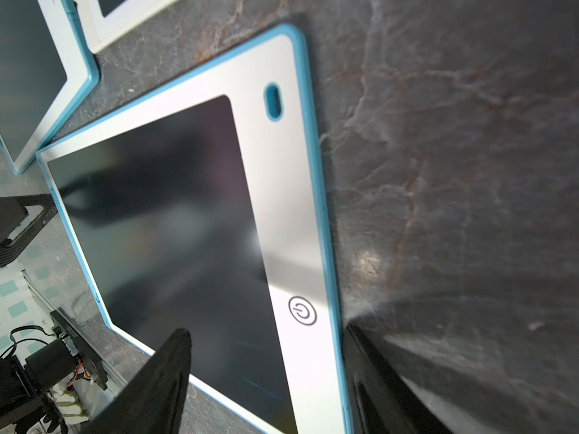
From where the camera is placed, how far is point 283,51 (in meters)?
0.070

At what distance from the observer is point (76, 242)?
21.8cm

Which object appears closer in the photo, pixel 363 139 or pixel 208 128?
pixel 363 139

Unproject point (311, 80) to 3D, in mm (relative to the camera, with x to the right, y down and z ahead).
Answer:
(6, -37, 72)

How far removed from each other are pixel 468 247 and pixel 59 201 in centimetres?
29.7

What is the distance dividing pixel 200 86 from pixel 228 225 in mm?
52

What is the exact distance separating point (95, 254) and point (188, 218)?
0.152 meters

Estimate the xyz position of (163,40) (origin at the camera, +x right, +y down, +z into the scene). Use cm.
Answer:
(-5.1, -6.6, 9.2)

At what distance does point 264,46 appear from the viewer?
72mm

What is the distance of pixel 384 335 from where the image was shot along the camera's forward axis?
3.53 inches

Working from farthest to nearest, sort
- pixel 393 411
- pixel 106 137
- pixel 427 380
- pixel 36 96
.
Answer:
pixel 36 96 > pixel 106 137 > pixel 427 380 > pixel 393 411

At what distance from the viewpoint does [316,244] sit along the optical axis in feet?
0.286

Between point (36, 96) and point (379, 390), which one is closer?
point (379, 390)

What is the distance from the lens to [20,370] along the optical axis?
0.353m

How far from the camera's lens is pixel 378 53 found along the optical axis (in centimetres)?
6.3

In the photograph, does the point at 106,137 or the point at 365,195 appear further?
the point at 106,137

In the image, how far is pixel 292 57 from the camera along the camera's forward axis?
0.069m

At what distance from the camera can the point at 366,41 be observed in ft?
0.206

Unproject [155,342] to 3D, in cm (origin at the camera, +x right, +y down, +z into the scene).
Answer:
(-11.3, 9.9, 19.7)

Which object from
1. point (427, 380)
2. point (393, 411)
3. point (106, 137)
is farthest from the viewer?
point (106, 137)

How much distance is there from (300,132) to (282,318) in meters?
0.074

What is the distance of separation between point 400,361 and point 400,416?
0.105ft

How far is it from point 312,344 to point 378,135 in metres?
0.081
